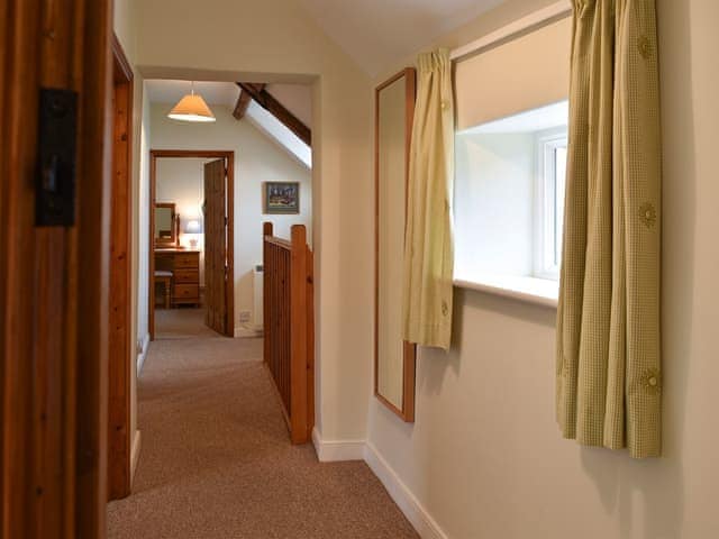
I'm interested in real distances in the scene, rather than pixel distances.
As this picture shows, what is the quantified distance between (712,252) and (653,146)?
0.24m

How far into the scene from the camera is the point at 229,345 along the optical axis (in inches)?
267

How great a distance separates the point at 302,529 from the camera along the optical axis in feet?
8.80

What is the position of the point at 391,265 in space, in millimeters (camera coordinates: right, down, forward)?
(143, -18, 3043)

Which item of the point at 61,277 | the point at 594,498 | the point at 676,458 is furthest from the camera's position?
the point at 594,498

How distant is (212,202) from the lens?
7.87m

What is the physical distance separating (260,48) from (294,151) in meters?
3.98

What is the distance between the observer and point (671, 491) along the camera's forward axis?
4.32 feet

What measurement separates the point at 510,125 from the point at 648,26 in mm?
888

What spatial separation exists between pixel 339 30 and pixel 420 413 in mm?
1769

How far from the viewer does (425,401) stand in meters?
2.67

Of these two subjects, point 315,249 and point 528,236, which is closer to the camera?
point 528,236

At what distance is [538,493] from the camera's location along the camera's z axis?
181 centimetres

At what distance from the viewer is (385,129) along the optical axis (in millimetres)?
3105

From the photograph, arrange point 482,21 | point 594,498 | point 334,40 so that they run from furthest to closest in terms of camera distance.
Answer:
point 334,40, point 482,21, point 594,498

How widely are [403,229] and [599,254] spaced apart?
4.94ft

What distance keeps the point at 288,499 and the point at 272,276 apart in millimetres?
2212

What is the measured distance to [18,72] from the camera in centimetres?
54

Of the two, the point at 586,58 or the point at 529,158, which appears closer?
the point at 586,58

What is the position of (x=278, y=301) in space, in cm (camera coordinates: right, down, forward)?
(-55, 21, 459)

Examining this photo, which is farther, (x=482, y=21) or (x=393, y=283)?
(x=393, y=283)

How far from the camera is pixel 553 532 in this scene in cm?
173

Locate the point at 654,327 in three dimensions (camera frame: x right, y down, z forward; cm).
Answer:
(57, 11, 132)
